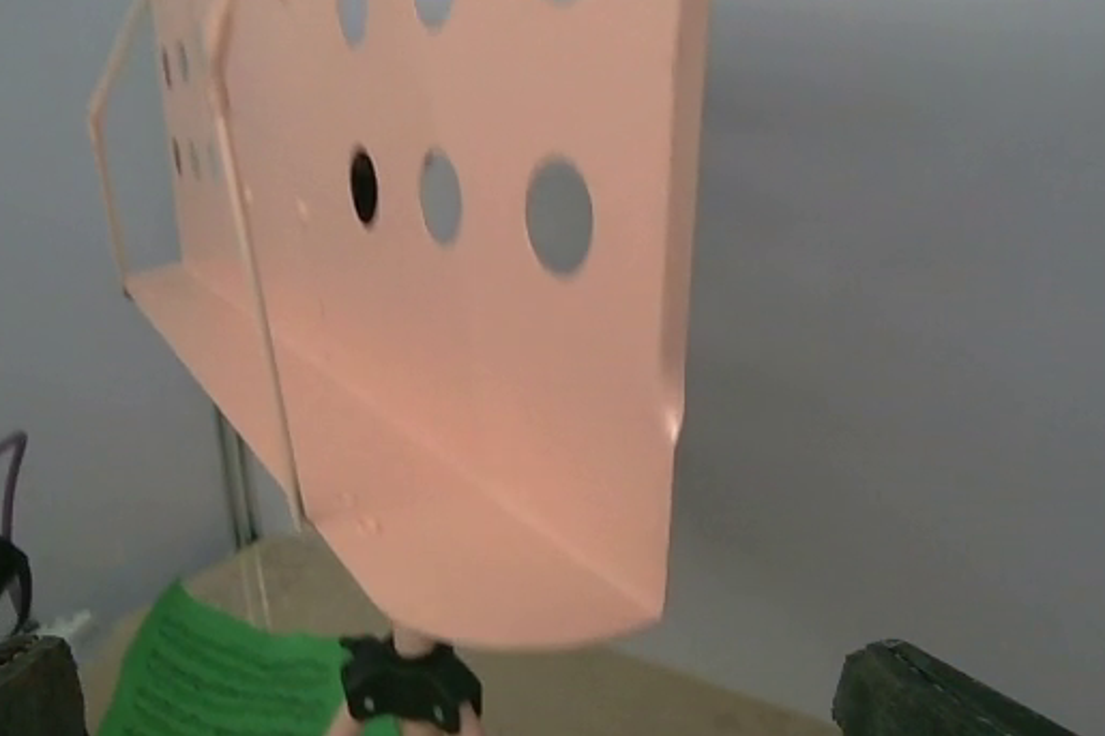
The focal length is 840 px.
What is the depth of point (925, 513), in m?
0.609
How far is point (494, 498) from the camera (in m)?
0.173
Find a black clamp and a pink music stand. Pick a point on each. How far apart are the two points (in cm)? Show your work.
Black clamp: pixel (430, 687), depth ≈ 35.1 cm
Pink music stand: pixel (458, 398), depth ≈ 18.3 cm
Difference in the image plane ≈ 12.3 cm
Depth difference = 35.1 - 18.3 = 16.8 cm
Total distance = sqrt(difference in the image plane^2 + depth difference^2) = sqrt(12.3^2 + 16.8^2) = 20.8 cm
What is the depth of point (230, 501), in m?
1.071
